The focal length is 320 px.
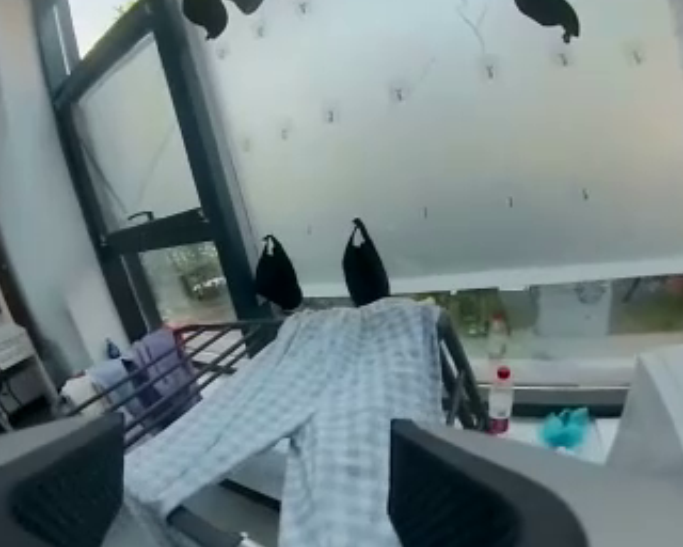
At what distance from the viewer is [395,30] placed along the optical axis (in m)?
0.719

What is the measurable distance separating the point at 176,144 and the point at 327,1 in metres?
0.704

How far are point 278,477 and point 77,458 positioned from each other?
114.1cm

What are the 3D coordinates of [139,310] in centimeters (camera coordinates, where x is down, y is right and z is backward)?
(22.3, -113.0, -158.0)

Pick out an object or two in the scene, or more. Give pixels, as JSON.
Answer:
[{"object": "trousers", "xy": [344, 436]}]

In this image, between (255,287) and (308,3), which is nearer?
(308,3)

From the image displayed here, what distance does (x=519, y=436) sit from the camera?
0.850 meters

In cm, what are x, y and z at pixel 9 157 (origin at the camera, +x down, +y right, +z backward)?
(-60.8, -161.8, -100.9)

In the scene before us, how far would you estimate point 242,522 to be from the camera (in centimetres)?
103.4

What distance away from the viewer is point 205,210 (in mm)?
1005

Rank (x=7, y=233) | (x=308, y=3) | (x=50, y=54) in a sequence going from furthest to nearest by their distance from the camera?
(x=7, y=233) → (x=50, y=54) → (x=308, y=3)

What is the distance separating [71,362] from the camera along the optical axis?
1.499 m

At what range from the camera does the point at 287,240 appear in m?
1.059

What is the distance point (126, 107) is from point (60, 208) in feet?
2.154

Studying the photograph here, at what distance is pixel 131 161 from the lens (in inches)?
44.82

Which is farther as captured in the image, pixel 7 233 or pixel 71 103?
pixel 7 233

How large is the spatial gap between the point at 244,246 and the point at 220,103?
0.500 metres

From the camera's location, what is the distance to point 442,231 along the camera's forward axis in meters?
0.882
